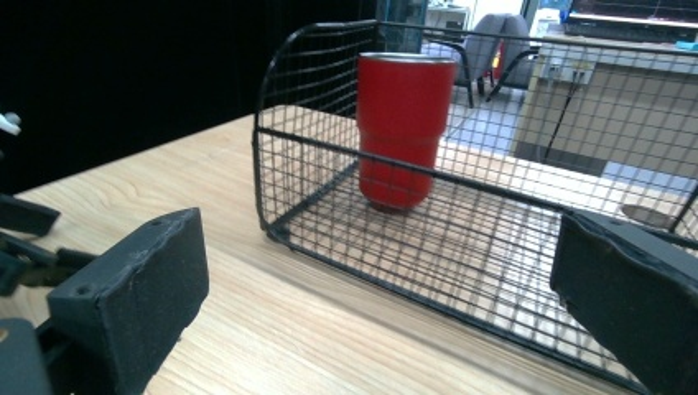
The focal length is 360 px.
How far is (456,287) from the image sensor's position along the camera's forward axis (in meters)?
0.27

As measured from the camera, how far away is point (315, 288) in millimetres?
260

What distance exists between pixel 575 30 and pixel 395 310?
1.79 meters

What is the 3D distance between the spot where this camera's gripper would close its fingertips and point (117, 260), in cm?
7.0

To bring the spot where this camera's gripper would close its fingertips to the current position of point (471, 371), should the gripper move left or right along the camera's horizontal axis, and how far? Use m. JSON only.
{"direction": "right", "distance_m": 0.064}

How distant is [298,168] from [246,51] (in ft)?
3.76

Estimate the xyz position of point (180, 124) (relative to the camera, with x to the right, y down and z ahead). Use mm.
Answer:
(-588, -256, 1249)

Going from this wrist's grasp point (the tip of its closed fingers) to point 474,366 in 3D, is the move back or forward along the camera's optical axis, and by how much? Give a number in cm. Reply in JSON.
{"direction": "forward", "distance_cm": 10.1}

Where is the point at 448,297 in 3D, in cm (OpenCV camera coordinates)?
(7.2, 7.1, 25.5)

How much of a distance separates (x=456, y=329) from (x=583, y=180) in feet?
1.09

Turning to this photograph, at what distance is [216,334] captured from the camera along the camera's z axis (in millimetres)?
221

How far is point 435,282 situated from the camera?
0.27m

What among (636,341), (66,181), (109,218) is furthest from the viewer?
(66,181)

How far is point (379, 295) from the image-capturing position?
25.9 cm

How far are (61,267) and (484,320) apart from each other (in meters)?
0.27

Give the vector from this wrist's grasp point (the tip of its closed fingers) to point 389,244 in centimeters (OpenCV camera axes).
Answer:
(2.7, 3.4, 19.8)

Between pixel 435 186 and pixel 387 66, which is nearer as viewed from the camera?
pixel 387 66

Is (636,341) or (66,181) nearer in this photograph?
(636,341)

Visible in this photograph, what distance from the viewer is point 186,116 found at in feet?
4.13

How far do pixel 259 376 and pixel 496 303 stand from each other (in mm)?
168

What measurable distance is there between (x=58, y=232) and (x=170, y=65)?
1025mm

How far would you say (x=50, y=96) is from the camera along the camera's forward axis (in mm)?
901

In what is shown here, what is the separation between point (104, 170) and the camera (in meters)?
0.40

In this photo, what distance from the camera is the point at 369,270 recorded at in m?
0.28

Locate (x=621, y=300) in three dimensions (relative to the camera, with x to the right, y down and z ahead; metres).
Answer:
(0.054, 0.020, 0.070)

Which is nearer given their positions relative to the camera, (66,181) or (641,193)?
(66,181)

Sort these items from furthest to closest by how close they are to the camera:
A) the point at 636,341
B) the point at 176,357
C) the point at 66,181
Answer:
1. the point at 66,181
2. the point at 176,357
3. the point at 636,341
